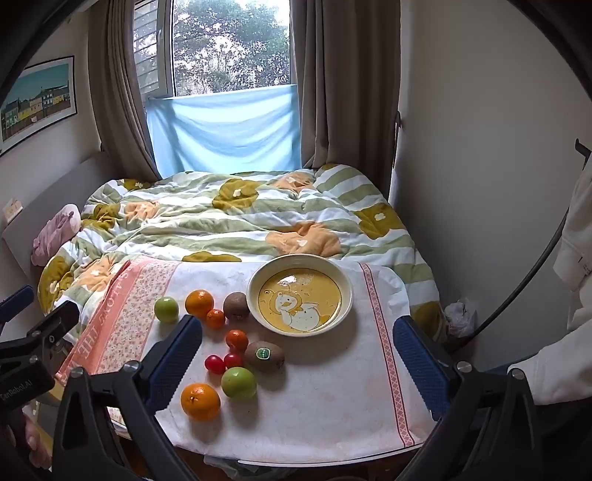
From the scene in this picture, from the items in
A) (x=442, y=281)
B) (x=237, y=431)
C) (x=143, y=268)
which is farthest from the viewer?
(x=442, y=281)

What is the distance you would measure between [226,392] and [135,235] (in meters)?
0.993

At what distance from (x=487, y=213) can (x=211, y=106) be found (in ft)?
5.516

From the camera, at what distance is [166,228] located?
92.3cm

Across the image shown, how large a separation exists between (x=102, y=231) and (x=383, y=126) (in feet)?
5.694

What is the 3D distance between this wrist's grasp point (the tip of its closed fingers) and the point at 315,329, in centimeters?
27.5

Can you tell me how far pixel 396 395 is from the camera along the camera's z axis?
0.283m

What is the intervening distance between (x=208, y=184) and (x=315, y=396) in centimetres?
119.9

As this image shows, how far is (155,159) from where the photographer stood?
4.698 feet

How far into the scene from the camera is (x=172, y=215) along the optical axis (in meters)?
1.002

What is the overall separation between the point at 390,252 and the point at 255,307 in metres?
0.540

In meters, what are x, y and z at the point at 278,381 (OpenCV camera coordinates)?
(-0.028, 0.201, 0.317)

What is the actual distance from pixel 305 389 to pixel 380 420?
131 mm

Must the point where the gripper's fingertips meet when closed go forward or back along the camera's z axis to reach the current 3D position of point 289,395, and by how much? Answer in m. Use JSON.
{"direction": "forward", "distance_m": 0.170}

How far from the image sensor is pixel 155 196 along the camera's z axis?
1.173 m

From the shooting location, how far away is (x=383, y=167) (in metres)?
1.348

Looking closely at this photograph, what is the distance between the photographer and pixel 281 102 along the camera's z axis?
4.179 ft

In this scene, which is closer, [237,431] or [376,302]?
[237,431]

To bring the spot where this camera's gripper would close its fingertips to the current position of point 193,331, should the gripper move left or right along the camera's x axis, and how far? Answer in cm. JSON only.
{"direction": "left", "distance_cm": 5.1}

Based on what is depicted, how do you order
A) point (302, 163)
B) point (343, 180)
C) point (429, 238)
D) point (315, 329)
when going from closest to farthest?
point (315, 329)
point (429, 238)
point (343, 180)
point (302, 163)

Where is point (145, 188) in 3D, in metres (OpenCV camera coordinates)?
(-1.068, -0.461, 1.306)

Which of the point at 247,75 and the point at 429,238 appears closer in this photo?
the point at 429,238

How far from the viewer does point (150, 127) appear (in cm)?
126.8

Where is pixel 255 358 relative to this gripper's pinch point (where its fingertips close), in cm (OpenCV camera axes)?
(-6.2, 12.3, 18.6)

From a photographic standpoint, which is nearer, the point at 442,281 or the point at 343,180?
the point at 442,281

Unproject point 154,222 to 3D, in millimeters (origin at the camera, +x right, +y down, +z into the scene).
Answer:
(-705, -152, 962)

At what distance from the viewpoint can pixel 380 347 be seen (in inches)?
13.96
